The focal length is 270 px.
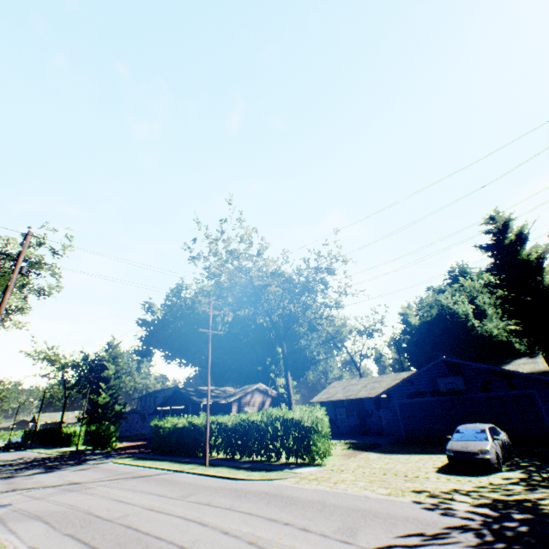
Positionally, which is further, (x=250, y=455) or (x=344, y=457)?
(x=250, y=455)

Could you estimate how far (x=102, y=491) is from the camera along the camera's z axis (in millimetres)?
14219

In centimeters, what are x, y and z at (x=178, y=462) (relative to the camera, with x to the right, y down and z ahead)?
(-702, 1383, 2016)

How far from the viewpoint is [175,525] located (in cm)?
897

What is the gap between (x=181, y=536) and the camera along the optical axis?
26.6 feet

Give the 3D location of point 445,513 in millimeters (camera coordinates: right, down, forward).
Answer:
(5061, 7064, 8117)

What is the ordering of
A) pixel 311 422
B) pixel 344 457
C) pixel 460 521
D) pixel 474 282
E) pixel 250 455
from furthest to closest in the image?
pixel 474 282
pixel 250 455
pixel 344 457
pixel 311 422
pixel 460 521

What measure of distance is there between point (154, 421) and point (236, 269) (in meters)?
20.7

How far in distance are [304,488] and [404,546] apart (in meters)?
6.07

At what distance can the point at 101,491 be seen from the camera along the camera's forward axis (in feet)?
46.7

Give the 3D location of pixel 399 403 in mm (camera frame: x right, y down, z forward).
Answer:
(10131, 10479, 22281)

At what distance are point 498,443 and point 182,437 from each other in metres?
22.9

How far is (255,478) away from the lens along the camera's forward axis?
13789 mm

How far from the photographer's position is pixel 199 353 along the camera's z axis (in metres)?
77.3

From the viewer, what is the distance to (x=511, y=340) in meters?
40.7

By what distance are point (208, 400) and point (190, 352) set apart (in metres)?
46.2

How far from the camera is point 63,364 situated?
62938 mm

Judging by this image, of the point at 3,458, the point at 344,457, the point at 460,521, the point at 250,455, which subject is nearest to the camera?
the point at 460,521

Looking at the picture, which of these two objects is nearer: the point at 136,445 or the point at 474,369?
the point at 474,369

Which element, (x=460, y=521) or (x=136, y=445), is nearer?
(x=460, y=521)

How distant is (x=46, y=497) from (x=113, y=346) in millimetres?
45961

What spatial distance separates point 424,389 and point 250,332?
43744mm

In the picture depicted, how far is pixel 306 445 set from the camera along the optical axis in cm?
1590
